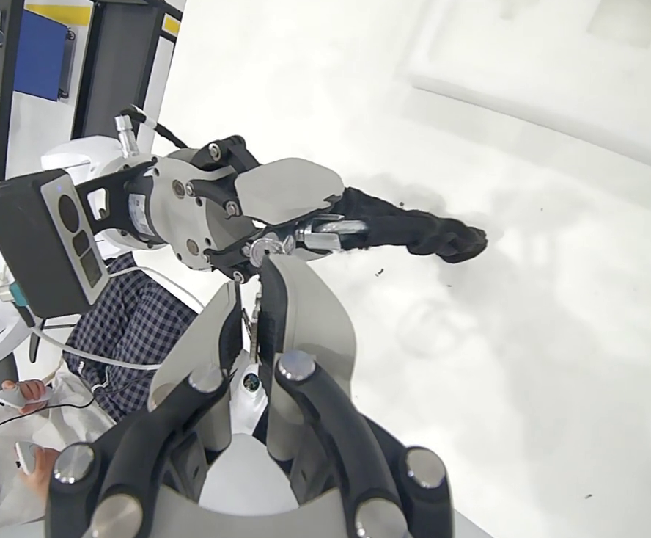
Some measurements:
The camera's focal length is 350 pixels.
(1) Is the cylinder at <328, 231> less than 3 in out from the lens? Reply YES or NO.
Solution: NO
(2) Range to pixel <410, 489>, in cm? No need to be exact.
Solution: approximately 7 cm
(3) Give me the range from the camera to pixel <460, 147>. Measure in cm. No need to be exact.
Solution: approximately 40 cm
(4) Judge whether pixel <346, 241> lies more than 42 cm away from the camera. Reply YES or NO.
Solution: NO
